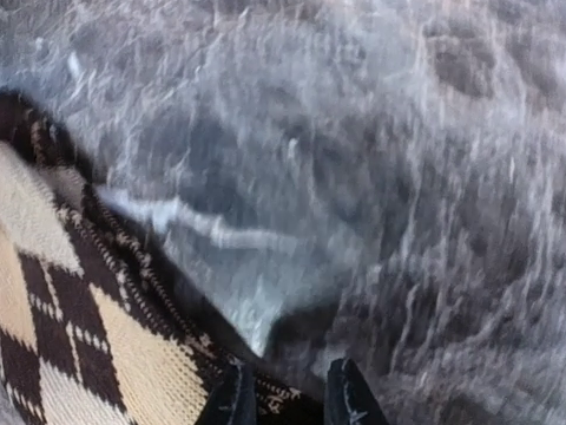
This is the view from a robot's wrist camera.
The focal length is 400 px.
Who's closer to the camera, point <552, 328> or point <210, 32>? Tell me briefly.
Point <552, 328>, it seems.
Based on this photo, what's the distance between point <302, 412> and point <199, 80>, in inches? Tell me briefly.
~3.3 inches
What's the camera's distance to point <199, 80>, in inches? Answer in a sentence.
Point <199, 80> sits about 3.8 inches away.
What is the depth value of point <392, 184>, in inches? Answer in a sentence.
It's about 3.3 inches away.
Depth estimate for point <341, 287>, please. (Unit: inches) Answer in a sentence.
I'd say 3.4 inches.
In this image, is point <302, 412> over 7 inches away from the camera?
no
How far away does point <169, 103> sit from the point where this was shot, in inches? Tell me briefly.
Roughly 3.9 inches.
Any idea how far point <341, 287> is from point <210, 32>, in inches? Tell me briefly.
Just about 2.7 inches.
